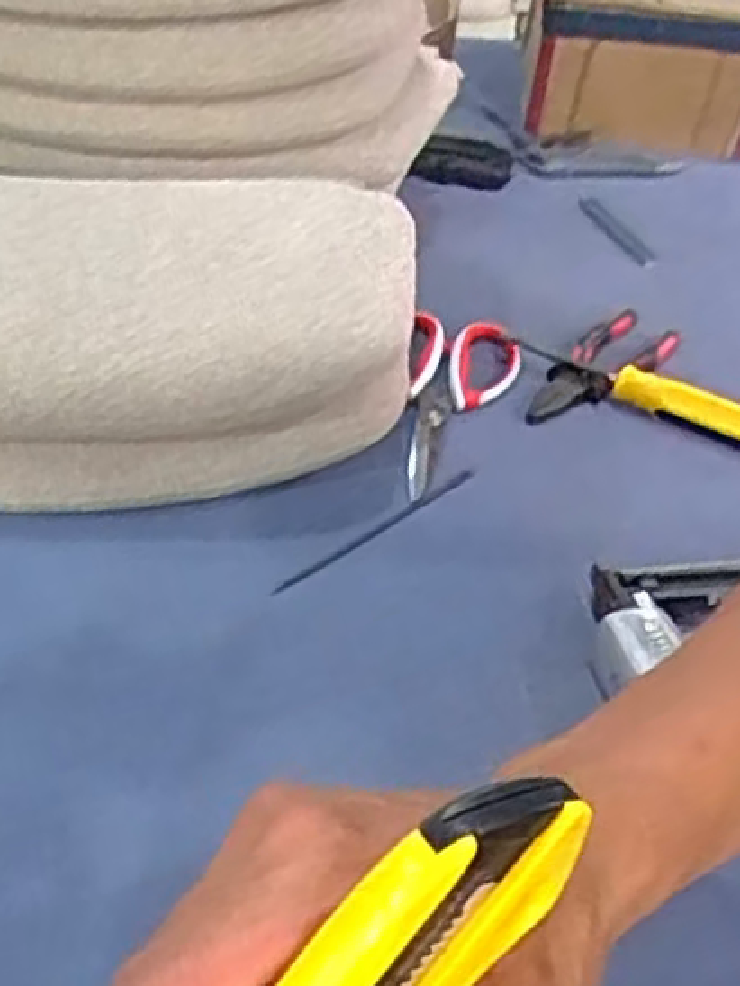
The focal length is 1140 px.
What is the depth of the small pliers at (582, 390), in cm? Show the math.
Edges: (525, 420), (679, 334)
Actual size across the view ≈ 12.5 cm
Size in the image = √((679 − 525)² + (420 − 334)²) = 176 px
Depth = focal length × actual size ÷ size in the image = 1140 × 12.5 ÷ 176 = 81.0 cm
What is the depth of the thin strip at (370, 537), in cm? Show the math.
Edges: (272, 595), (472, 471)
Actual size across the view ≈ 14.2 cm
Size in the image = √((472 − 272)² + (595 − 471)²) = 235 px
Depth = focal length × actual size ÷ size in the image = 1140 × 14.2 ÷ 235 = 68.9 cm
